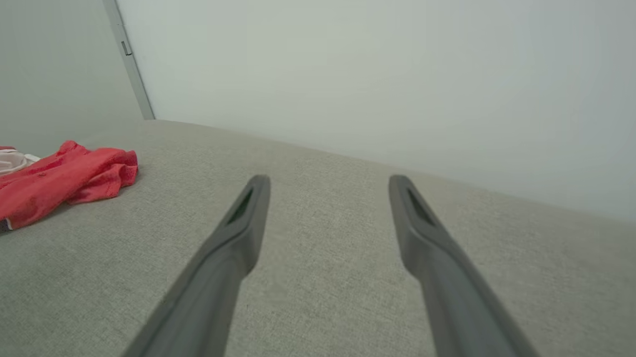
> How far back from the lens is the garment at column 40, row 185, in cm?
Approximately 35.6 cm.
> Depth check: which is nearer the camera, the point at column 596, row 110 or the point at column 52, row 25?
The point at column 596, row 110.
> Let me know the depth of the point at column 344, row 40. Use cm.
Approximately 53.7 cm.
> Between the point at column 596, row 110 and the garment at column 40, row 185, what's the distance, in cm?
Approximately 74.4 cm.
